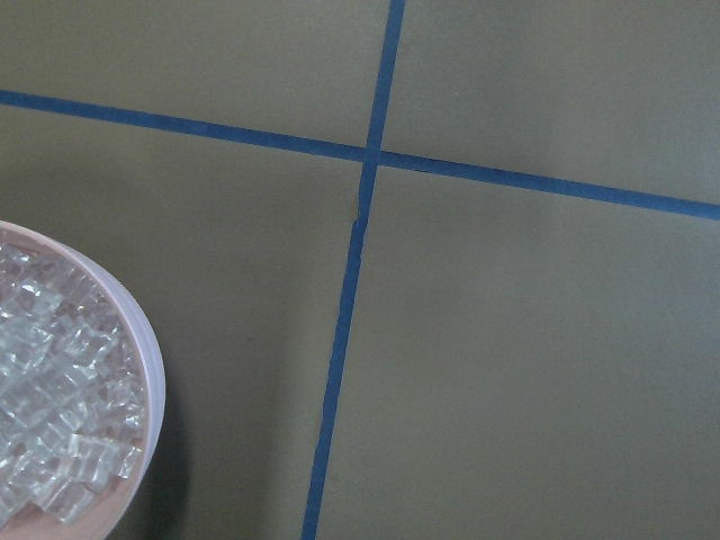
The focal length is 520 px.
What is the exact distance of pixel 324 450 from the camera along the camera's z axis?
1.200ft

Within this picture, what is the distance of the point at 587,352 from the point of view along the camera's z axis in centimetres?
36.4

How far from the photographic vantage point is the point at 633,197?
0.361 metres

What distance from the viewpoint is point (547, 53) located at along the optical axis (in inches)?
14.15

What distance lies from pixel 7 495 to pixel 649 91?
48.7 cm

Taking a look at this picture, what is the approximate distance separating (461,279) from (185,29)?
0.259m

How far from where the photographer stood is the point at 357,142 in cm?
36.1

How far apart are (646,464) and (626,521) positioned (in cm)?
4.3

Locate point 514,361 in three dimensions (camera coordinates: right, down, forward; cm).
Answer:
(10.7, 6.5, 36.4)

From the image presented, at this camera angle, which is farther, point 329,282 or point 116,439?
point 329,282

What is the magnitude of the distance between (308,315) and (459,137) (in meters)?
0.162

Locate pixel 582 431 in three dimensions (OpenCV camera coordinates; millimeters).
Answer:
(155, 114, 365)

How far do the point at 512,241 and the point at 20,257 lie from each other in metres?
0.316

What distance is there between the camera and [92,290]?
310 millimetres

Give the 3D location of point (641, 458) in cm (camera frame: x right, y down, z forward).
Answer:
(19.7, 13.4, 36.5)

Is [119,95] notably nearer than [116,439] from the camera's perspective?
No

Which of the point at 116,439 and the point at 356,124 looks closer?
the point at 116,439

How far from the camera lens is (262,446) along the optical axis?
366 mm

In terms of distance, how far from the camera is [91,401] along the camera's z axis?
311 mm

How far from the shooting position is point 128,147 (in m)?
0.362

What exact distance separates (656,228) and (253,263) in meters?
0.282
